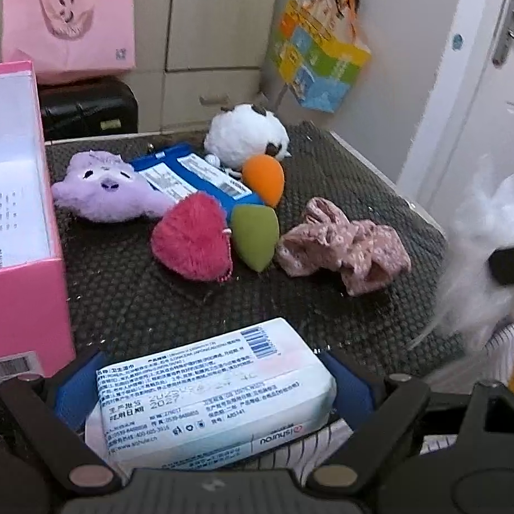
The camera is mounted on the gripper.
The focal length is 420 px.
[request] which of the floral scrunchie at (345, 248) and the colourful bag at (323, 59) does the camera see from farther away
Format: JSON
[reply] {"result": "colourful bag"}
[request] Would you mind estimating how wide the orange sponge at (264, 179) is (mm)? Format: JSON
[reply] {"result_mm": 48}
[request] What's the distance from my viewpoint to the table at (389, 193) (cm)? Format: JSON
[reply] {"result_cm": 46.0}
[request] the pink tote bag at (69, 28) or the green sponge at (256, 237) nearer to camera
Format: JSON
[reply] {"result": "green sponge"}
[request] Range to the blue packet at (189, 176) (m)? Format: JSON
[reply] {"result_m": 0.395}
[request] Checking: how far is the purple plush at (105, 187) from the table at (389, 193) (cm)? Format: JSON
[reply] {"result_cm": 32.6}
